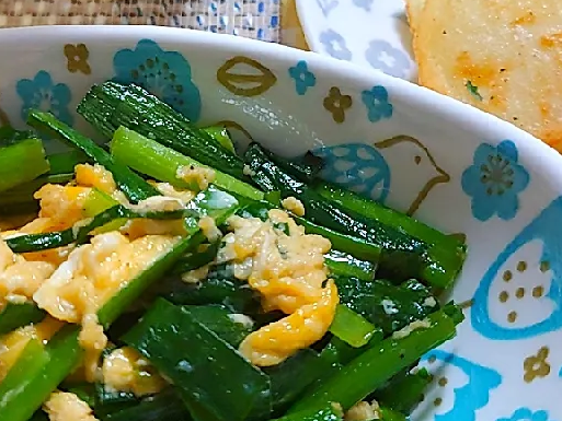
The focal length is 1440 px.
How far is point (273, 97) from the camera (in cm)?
23.4
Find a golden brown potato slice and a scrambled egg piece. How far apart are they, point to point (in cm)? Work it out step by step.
Golden brown potato slice: at (520, 34), depth ~ 26.7 cm
Scrambled egg piece: at (283, 282), depth ~ 21.0 cm
Difference across the image ~ 5.8 cm
Depth difference = 26.7 - 21.0 = 5.7 cm
Total distance = sqrt(difference across the image**2 + depth difference**2) = sqrt(5.8**2 + 5.7**2) = 8.1 cm
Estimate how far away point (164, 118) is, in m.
0.232
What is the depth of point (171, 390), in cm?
20.3
